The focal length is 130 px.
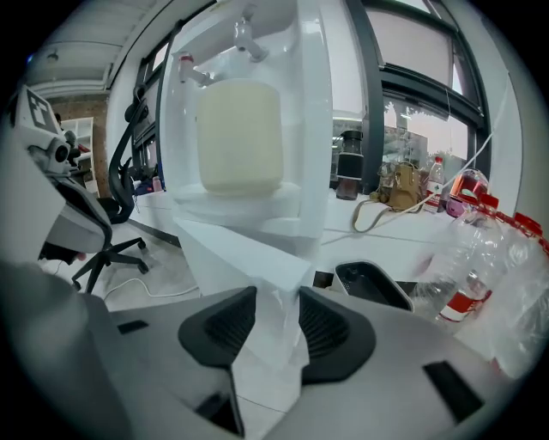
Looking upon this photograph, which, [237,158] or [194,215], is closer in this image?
[237,158]

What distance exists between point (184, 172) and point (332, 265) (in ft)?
1.764

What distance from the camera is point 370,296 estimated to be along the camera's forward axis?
1.100 ft

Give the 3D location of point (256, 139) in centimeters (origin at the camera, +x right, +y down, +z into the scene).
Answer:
(-1.5, -6.2, 8.7)

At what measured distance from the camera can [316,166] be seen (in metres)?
0.123

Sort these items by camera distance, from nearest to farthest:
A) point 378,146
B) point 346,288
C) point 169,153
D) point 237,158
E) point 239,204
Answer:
point 237,158
point 239,204
point 169,153
point 346,288
point 378,146

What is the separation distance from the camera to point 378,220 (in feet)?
1.178

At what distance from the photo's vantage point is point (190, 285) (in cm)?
52.4

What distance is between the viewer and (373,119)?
0.419 meters

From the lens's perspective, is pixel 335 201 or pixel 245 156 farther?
pixel 335 201

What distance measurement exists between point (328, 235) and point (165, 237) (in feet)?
3.838

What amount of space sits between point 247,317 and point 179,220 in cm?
22.7

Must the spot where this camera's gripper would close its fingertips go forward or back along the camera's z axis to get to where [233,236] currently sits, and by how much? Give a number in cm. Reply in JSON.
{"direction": "forward", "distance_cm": 4.7}

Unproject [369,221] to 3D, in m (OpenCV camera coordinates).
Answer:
(0.305, -0.002, 0.372)

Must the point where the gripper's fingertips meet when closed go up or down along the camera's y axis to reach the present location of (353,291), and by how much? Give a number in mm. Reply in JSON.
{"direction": "down", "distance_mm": 179}

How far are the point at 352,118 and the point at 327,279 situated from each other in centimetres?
77.3

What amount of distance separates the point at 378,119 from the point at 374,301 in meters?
0.755

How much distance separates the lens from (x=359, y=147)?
38.4 centimetres

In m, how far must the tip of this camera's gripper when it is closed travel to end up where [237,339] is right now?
0.052

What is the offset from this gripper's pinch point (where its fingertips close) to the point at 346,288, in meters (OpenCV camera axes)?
(0.242, 0.171, 0.272)

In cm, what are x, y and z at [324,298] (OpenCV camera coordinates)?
(3.4, 5.4, 8.0)

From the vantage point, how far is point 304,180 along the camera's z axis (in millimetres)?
130

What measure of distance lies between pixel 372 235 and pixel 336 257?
0.151 meters

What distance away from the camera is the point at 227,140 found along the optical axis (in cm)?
9.9

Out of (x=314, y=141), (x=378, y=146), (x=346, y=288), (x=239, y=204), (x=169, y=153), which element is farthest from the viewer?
(x=378, y=146)

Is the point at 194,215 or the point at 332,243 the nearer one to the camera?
the point at 194,215

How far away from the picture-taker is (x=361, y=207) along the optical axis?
0.375 m
